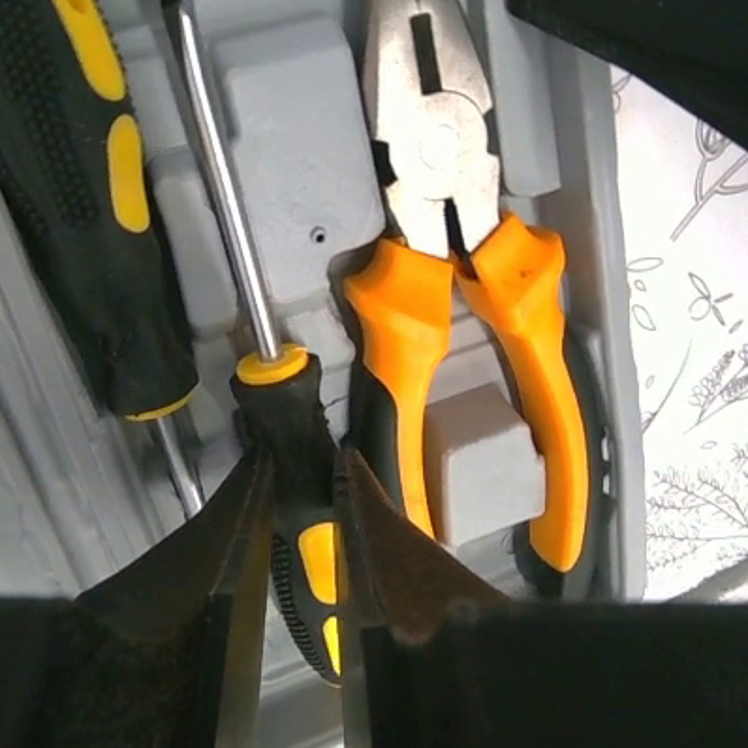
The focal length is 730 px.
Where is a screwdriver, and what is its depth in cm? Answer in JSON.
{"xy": [40, 76], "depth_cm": 10.8}
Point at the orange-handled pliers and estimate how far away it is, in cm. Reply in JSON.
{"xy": [429, 100], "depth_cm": 13.2}
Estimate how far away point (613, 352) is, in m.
0.156
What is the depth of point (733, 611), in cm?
3.4
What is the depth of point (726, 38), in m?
0.105
